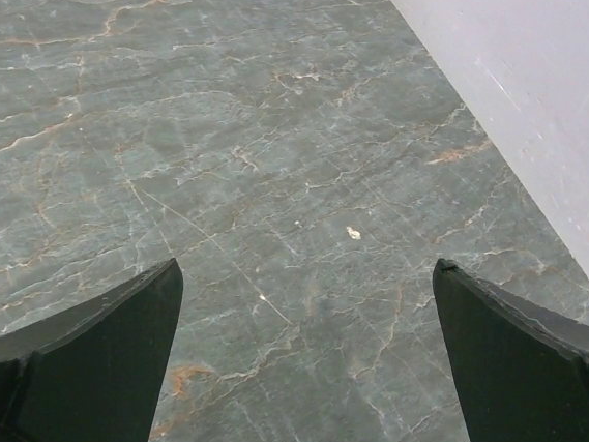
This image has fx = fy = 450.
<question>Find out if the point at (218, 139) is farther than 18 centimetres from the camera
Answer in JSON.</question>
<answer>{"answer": true}</answer>
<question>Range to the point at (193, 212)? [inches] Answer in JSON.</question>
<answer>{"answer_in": 10.2}</answer>
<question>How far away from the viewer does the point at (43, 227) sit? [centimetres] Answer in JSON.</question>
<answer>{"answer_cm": 23.7}</answer>
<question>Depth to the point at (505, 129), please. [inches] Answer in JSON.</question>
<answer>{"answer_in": 14.4}</answer>
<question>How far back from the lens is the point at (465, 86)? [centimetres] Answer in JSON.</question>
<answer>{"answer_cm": 39.9}</answer>
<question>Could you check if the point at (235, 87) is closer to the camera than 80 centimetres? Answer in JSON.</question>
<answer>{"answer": true}</answer>
